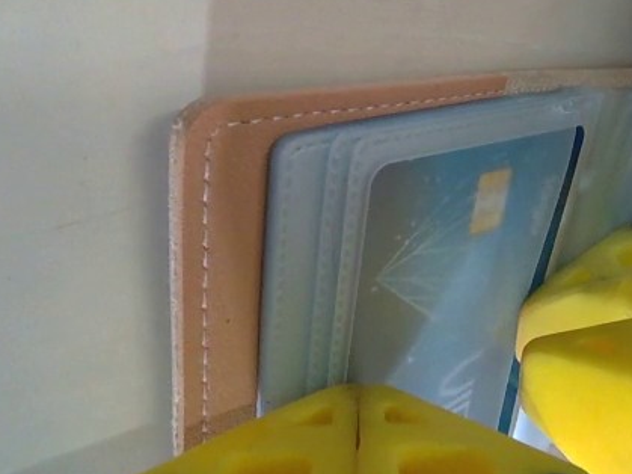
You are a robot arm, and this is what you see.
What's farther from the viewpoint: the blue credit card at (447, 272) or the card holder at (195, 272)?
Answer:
the blue credit card
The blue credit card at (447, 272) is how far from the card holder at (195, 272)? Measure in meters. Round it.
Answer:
roughly 0.05m
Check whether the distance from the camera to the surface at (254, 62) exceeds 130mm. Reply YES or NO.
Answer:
NO
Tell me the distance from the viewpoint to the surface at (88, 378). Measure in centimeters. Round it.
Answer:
roughly 8cm
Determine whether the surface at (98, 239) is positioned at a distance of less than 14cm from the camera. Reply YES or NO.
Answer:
YES
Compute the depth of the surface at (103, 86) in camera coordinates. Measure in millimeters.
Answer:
roughly 63mm
